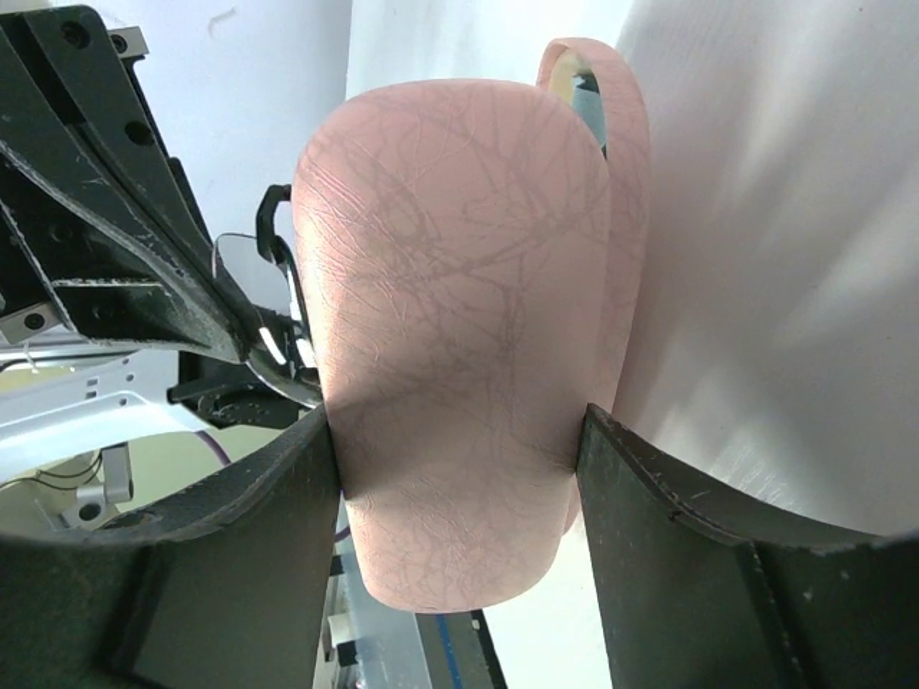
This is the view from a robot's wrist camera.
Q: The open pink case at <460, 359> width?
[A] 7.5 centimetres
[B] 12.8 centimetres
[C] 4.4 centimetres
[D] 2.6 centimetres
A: [A] 7.5 centimetres
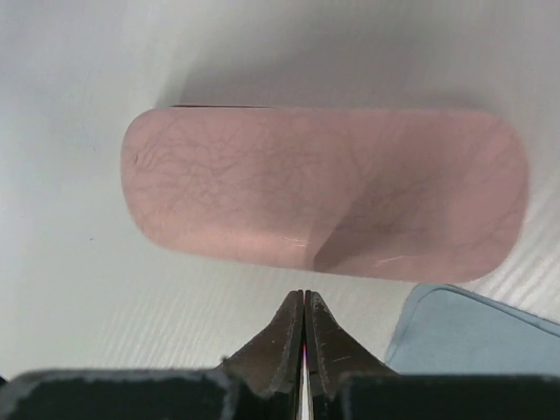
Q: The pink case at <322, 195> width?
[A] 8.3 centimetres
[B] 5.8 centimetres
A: [B] 5.8 centimetres
